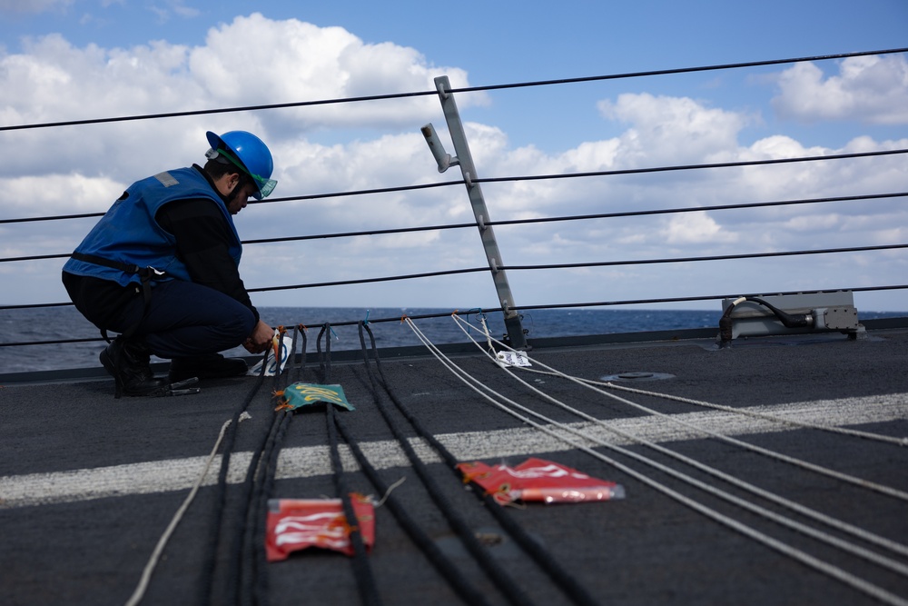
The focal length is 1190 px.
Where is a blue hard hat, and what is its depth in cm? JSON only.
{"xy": [246, 157], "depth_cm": 408.6}
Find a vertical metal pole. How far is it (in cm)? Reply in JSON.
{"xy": [481, 214], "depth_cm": 463.9}
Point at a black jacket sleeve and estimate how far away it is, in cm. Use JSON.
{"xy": [204, 246], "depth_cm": 392.7}
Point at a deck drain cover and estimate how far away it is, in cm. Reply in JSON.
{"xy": [636, 376], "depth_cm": 389.3}
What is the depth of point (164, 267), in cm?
394.8
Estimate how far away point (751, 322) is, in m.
4.571
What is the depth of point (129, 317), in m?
3.895
